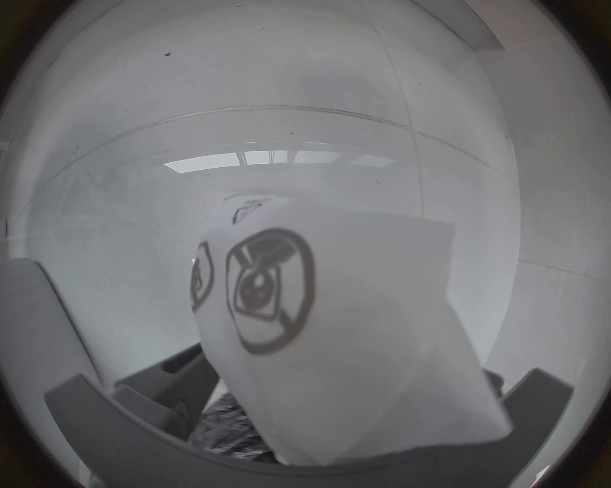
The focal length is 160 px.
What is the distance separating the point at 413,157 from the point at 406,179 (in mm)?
25

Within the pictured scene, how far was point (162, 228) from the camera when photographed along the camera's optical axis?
0.316 feet

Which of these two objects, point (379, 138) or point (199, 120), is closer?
point (199, 120)

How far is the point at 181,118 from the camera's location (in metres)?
0.090

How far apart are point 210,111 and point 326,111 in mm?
89

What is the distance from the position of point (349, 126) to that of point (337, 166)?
0.037m

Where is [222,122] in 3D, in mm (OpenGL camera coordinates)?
(-58, 85, -94)

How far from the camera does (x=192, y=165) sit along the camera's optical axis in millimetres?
94

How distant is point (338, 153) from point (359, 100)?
2.37 inches

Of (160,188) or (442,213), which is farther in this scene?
(442,213)

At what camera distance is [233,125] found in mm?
95

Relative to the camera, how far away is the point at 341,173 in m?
0.114

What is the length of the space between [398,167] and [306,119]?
0.277ft

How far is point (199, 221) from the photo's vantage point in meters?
0.104

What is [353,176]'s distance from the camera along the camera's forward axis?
11.6cm

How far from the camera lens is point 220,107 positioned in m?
0.094

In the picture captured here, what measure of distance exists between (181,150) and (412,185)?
0.613ft

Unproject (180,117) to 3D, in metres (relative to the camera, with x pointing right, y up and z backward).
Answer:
(-0.097, 0.098, -0.090)

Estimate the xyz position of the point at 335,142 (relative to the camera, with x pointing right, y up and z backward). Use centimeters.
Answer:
(2.3, 7.5, -11.0)

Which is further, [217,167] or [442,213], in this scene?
[442,213]

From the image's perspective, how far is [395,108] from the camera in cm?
11.7
